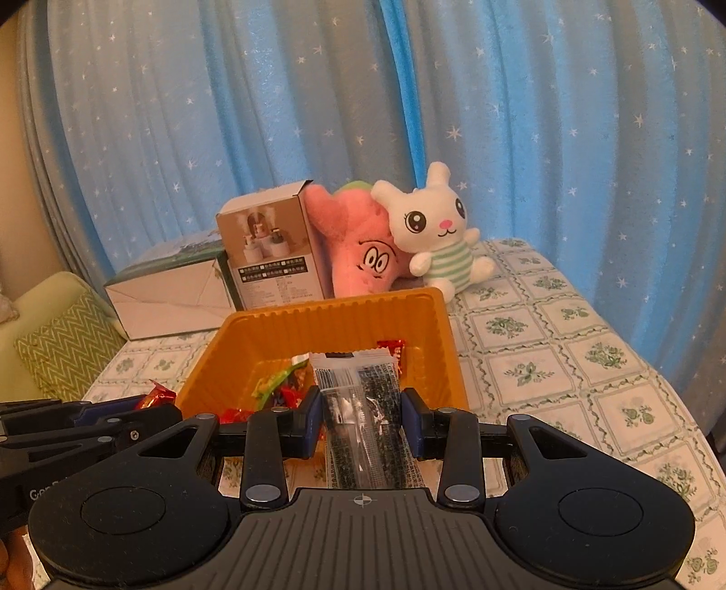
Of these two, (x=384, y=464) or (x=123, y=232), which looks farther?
(x=123, y=232)

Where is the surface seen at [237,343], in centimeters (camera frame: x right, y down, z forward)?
(-16.0, 3.8, 41.5)

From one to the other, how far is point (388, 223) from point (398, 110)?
0.252 metres

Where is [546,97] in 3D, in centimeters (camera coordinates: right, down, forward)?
(36.6, -43.1, 50.1)

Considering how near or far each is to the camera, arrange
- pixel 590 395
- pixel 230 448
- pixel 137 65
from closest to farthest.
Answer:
pixel 230 448
pixel 590 395
pixel 137 65

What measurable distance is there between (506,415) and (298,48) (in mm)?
764

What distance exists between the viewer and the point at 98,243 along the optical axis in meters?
1.055

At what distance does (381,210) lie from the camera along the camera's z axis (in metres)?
0.485

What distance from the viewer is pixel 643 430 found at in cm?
23.1

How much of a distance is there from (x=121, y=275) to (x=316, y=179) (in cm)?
46.9

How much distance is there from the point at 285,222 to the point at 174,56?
0.654 meters

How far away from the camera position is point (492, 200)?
1.993 ft

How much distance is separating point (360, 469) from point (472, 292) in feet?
1.371

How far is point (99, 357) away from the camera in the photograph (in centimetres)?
95.2

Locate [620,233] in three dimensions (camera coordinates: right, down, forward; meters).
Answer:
(0.576, -0.179, 0.583)

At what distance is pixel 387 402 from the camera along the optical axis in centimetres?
13.0

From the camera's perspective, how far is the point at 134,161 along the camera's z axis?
0.808 meters

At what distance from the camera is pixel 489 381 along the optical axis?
34.0 centimetres

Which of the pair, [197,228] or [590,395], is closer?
[590,395]

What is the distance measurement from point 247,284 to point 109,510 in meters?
0.501

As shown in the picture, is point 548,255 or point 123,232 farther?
point 123,232

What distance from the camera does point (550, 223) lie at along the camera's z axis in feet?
2.127

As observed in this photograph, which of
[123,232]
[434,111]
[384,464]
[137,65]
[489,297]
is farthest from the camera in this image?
[123,232]
